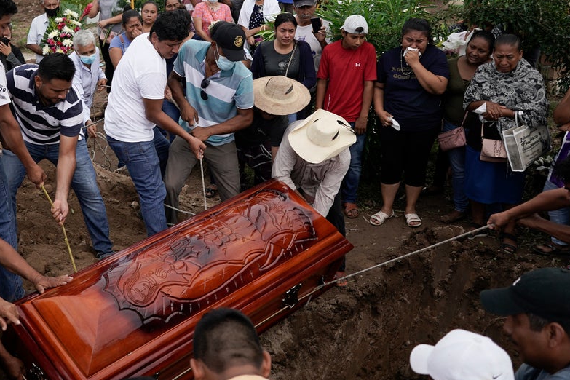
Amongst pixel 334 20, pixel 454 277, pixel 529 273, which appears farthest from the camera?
pixel 334 20

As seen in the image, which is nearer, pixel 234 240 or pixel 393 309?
pixel 234 240

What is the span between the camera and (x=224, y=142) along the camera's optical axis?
177 inches

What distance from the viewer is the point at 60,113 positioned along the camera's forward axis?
369 centimetres

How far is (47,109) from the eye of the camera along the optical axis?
367 cm

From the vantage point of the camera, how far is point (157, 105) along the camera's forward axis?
397 centimetres

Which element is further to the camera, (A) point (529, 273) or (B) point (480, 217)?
(B) point (480, 217)

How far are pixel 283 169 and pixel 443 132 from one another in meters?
1.72

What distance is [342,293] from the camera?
4441mm

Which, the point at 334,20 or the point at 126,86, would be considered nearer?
the point at 126,86

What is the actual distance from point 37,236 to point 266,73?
2.11 m

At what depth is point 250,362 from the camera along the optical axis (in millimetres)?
2119

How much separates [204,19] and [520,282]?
5523mm

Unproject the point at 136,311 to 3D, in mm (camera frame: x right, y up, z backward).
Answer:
(-692, -564, -2950)

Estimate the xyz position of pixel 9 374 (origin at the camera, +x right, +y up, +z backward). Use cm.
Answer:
(-137, -91, -311)

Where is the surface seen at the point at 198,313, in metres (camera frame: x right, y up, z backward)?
(-0.42, -0.60, -3.08)

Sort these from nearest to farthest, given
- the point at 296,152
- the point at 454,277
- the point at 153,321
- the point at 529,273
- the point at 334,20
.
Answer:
the point at 529,273, the point at 153,321, the point at 296,152, the point at 454,277, the point at 334,20

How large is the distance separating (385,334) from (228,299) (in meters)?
1.69

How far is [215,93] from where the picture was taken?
4.27m

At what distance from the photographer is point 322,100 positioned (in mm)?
5212

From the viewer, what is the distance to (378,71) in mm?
5112

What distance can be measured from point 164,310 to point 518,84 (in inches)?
123

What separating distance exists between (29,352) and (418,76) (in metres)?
3.36
